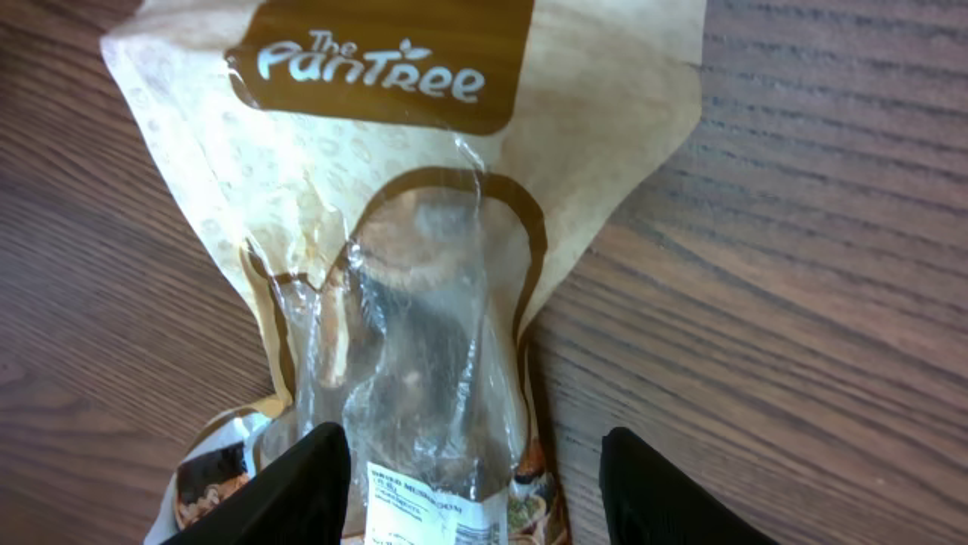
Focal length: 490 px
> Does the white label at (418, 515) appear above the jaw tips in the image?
no
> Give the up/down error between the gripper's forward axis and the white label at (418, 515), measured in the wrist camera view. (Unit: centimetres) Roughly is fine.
down 6
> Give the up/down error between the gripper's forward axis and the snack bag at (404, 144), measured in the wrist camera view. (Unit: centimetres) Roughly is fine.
up 5
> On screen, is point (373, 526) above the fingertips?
no
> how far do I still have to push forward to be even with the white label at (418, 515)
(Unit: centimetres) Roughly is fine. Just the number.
3
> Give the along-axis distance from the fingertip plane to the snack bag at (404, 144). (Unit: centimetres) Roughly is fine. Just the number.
5
